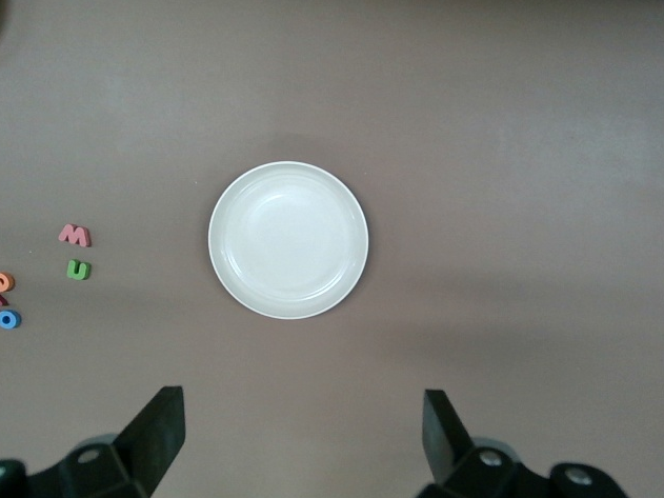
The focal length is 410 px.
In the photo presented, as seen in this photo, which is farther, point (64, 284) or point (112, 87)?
point (64, 284)

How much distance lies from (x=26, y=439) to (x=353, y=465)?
1.534ft

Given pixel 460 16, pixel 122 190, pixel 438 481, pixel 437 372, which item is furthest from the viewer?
pixel 437 372

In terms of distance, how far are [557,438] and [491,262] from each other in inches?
10.95

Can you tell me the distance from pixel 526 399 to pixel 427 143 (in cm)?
38.0

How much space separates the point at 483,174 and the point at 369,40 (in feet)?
0.715

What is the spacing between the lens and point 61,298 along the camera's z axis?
0.544m

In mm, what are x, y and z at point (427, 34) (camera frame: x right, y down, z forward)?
(117, -262, 493)

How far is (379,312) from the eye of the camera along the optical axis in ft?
1.795

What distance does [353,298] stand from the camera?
1.785 feet

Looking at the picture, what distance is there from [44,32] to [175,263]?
0.319 meters

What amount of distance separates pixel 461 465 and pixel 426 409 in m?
0.038

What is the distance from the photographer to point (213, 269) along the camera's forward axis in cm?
53.9

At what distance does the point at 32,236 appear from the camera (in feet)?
1.742

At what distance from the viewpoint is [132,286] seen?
54.2 centimetres

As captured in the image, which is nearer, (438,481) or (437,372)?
(438,481)

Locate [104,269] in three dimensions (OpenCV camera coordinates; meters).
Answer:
(-0.302, 0.027, 0.538)

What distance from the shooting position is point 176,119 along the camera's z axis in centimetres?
50.8

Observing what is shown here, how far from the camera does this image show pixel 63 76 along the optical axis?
0.500 m

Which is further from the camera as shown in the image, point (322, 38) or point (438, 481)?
point (322, 38)

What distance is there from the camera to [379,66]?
1.636ft

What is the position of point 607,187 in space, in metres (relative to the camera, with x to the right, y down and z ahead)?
(0.358, -0.079, 0.522)

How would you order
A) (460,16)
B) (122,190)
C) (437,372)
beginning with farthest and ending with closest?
1. (437,372)
2. (122,190)
3. (460,16)
